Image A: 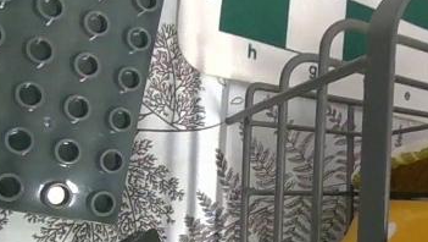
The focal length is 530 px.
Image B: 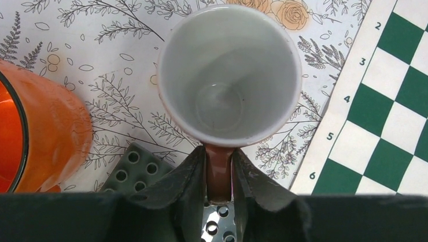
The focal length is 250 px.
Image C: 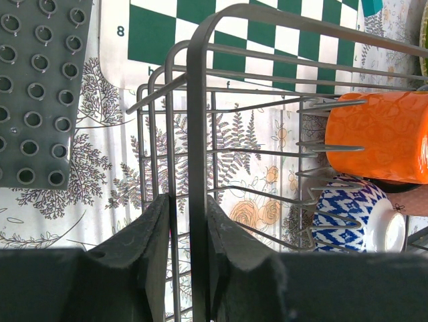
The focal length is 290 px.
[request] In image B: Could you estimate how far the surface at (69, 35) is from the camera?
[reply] 7.6 in
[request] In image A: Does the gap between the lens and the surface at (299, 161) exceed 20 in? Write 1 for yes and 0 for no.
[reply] 0
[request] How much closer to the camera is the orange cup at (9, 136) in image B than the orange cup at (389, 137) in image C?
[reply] 3.4 in
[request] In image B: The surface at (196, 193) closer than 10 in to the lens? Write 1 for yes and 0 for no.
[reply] 1
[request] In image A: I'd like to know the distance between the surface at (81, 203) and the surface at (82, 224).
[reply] 0.6 in
